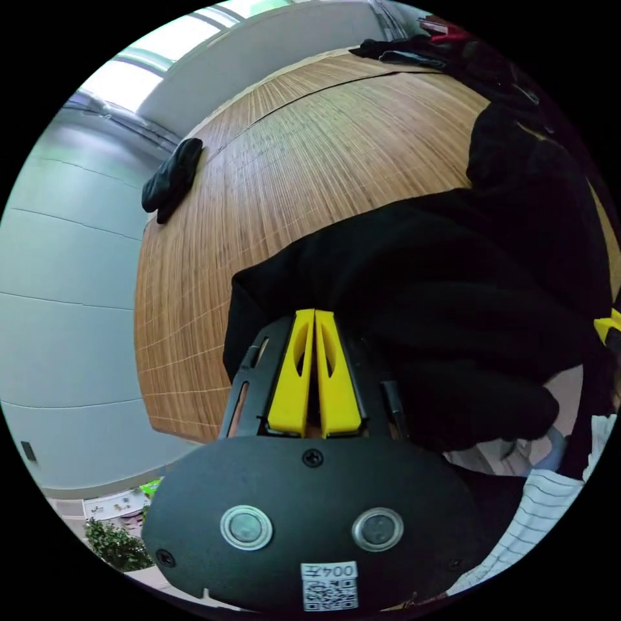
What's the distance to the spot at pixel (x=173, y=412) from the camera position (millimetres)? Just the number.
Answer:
362
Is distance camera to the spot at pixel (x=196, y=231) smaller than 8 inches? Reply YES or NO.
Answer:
NO
